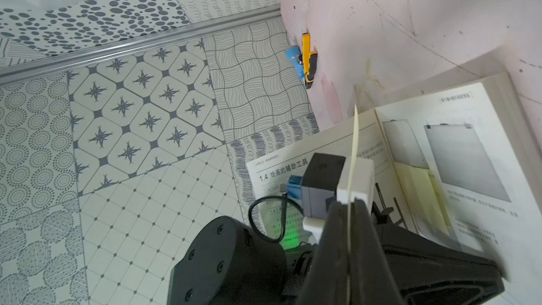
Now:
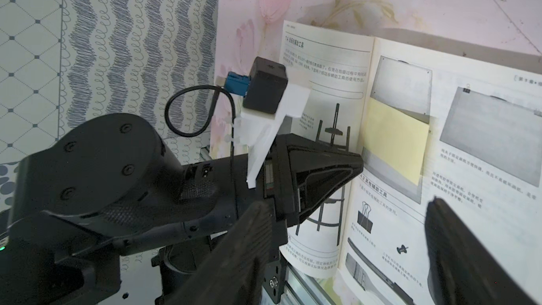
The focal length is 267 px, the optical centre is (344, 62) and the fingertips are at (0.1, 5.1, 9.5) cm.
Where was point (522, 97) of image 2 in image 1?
[452, 115]
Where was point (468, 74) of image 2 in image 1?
[422, 112]
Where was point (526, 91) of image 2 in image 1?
[451, 109]
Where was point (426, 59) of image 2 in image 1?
[400, 111]
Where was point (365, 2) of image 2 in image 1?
[365, 82]
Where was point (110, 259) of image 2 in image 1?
out of view
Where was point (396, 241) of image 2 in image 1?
out of view
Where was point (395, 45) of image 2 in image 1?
[383, 108]
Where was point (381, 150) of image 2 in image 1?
[420, 211]
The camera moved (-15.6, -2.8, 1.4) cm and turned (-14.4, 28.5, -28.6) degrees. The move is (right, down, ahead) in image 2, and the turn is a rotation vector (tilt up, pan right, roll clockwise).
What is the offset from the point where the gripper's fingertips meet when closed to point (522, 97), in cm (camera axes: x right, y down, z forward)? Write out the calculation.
In image 1: (452, 115)
Lens distortion: small
Without the rotation = (452, 115) rotated by (14.4, -28.5, 28.6) degrees = (298, 57)
Parallax in x = 298 - 522 = -224 px
Pixels from centre = 298 - 344 = -46 px
Depth = (focal length · move right - pixels from centre · move ahead) / parallax = (267 · (-15.6) - (-46) · 1.4) / (-224) = (-4165.2 - (-64.4)) / (-224) = -4100.8 / (-224) = 18.3 cm
Right of the camera ≈ 12.2 cm
Down from the camera ≈ 2.2 cm
From the fingertips = (right, down, depth) - fingertips = (12.2, 2.2, 18.3) - (0.1, 5.1, 9.5) = (12.1, -2.9, 8.8) cm
Between the fingers? no
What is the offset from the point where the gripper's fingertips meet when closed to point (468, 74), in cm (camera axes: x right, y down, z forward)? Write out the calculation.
In image 1: (422, 112)
Lens distortion: small
Without the rotation = (422, 112) rotated by (14.4, -28.5, 28.6) degrees = (275, 43)
Parallax in x = 275 - 468 = -193 px
Pixels from centre = 275 - 344 = -69 px
Depth = (focal length · move right - pixels from centre · move ahead) / parallax = (267 · (-15.6) - (-69) · 1.4) / (-193) = (-4165.2 - (-96.6)) / (-193) = -4068.6 / (-193) = 21.1 cm
Right of the camera = (x - centre x) · depth / focal length = (468 - 344) · 21.1 / 267 = 9.8 cm
Down from the camera = (y - centre y) · depth / focal length = (74 - 62) · 21.1 / 267 = 0.9 cm
From the fingertips = (right, down, depth) - fingertips = (9.8, 0.9, 21.1) - (0.1, 5.1, 9.5) = (9.7, -4.2, 11.6) cm
Between the fingers? no
